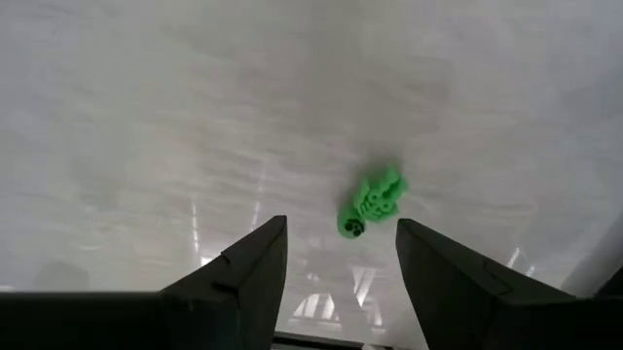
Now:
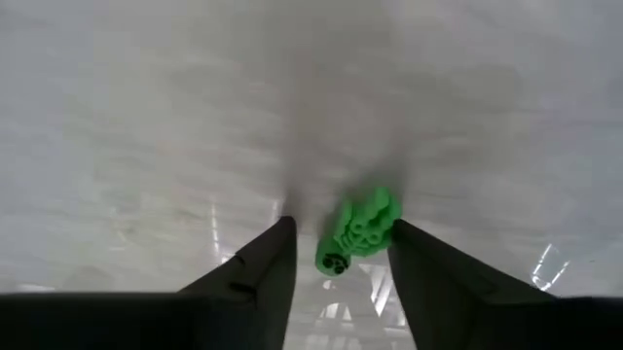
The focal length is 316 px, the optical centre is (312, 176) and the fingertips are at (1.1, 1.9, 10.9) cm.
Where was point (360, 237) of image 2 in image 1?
[375, 206]
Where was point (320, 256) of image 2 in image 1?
[342, 221]
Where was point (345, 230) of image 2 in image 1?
[364, 200]
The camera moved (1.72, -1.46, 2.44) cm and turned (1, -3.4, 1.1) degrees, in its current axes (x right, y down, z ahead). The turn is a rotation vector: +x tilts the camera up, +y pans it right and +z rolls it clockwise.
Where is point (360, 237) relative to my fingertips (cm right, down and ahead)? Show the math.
In image 1: (375, 206)
Lens distortion: small
Corrected for the turn = (375, 206) rotated by (-1, 3.4, -1.1) degrees = (396, 211)
Disparity in x = 396 − 360 = 36 px
Pixels from centre = 396 − 312 = 84 px
Depth = (focal length × move right − pixels from centre × move ahead) ÷ disparity = (316 × 1.72 − 84 × 2.44) ÷ 36 = (543.52 − 204.96) ÷ 36 = 338.56 ÷ 36 = 9.4 cm
Right of the camera = (x − centre x) × depth ÷ focal length = (360 − 312) × 9.4 ÷ 316 = 1.4 cm
Down from the camera = (y − centre y) × depth ÷ focal length = (237 − 176) × 9.4 ÷ 316 = 1.8 cm
From the fingertips = (right, down, depth) − fingertips = (1.4, 1.8, 9.4) − (1.1, 1.9, 10.9) = (0.3, -0.1, -1.5) cm
Between the fingers? yes
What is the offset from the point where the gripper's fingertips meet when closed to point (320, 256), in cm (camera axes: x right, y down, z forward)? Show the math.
In image 1: (342, 221)
Lens distortion: small
Corrected for the turn = (342, 221) rotated by (-1, 3.4, -1.1) degrees = (362, 226)
Disparity in x = 362 − 320 = 42 px
Pixels from centre = 362 − 312 = 50 px
Depth = (focal length × move right − pixels from centre × move ahead) ÷ disparity = (316 × 1.72 − 50 × 2.44) ÷ 42 = (543.52 − 122) ÷ 42 = 421.52 ÷ 42 = 10.0 cm
Right of the camera = (x − centre x) × depth ÷ focal length = (320 − 312) × 10.0 ÷ 316 = 0.3 cm
Down from the camera = (y − centre y) × depth ÷ focal length = (256 − 176) × 10.0 ÷ 316 = 2.5 cm
From the fingertips = (right, down, depth) − fingertips = (0.3, 2.5, 10.0) − (1.1, 1.9, 10.9) = (-0.8, 0.6, -0.9) cm
Between the fingers? yes
